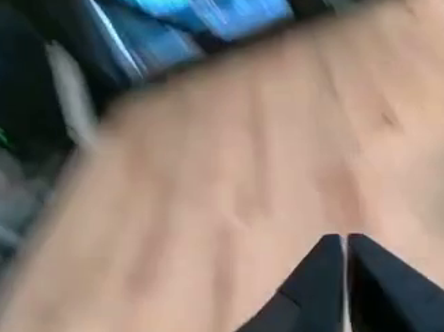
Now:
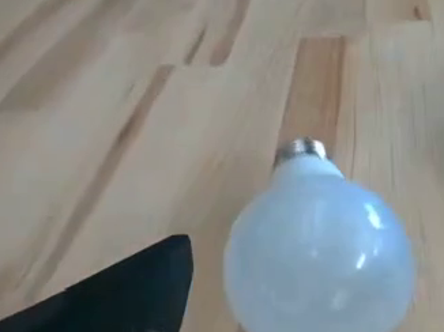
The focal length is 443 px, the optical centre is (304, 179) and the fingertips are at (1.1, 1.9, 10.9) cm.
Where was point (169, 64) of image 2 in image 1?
[225, 220]
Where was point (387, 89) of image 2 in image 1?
[387, 182]
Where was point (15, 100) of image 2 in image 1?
[131, 286]
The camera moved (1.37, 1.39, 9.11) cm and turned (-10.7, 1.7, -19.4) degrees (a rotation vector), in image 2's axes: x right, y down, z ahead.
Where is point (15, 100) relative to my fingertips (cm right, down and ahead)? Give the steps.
Match in image 1: (131, 286)
Lens distortion: small
With the camera's turn undone = (131, 286) rotated by (10.7, -1.7, 19.4) degrees = (107, 139)
Disparity in x = 107 - 15 = 92 px
Pixels from centre = 107 - 304 = -197 px
Depth = (focal length * move right - pixels from centre * move ahead) / disparity = (443 * 1.37 - (-197) * 9.11) / 92 = (606.91 - (-1794.67)) / 92 = 2401.58 / 92 = 26.1 cm
Right of the camera: about -17.2 cm
Down from the camera: about -4.8 cm
Offset = (right, down, depth) - fingertips = (-17.2, -4.8, 26.1) - (1.1, 1.9, 10.9) = (-18.3, -6.7, 15.2) cm
Between the fingers? no
